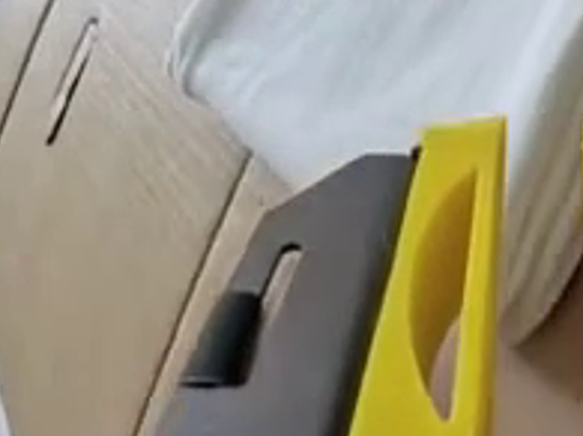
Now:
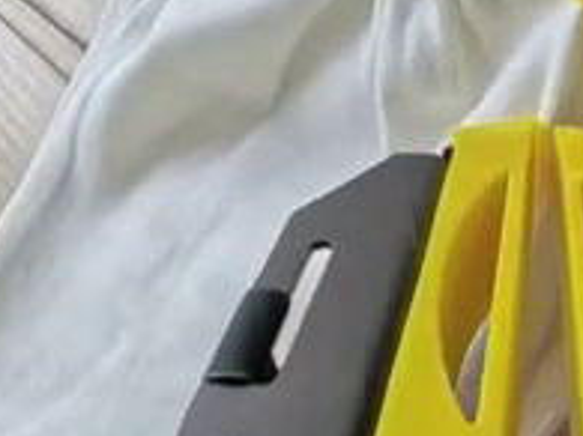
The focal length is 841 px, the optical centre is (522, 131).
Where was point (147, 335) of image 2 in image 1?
out of view
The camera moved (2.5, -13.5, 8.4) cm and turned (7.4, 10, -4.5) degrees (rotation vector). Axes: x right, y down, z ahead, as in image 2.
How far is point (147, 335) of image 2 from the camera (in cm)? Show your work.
Same point in image 1: out of view, so can't triangulate
Depth: about 32.2 cm
